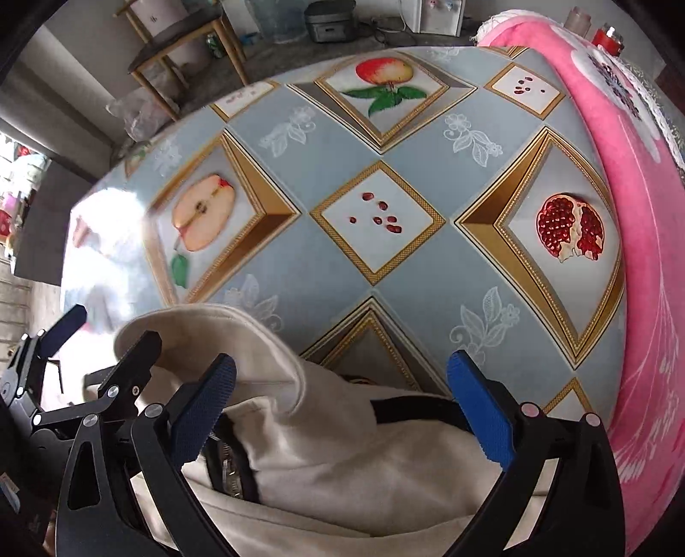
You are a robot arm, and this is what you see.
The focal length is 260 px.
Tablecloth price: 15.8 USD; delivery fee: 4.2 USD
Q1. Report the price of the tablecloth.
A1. The tablecloth costs 15.8 USD.

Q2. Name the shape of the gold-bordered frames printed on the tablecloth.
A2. Diamond shapes

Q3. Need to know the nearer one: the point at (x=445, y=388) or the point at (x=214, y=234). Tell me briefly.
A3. The point at (x=445, y=388), by the look of it.

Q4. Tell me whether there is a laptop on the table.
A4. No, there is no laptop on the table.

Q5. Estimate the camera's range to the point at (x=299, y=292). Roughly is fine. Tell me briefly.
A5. The point at (x=299, y=292) sits about 0.17 metres away.

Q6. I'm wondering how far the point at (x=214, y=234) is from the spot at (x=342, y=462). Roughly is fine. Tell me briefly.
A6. Just about 0.19 metres.

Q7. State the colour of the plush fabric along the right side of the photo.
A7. The plush fabric on the right is pink.

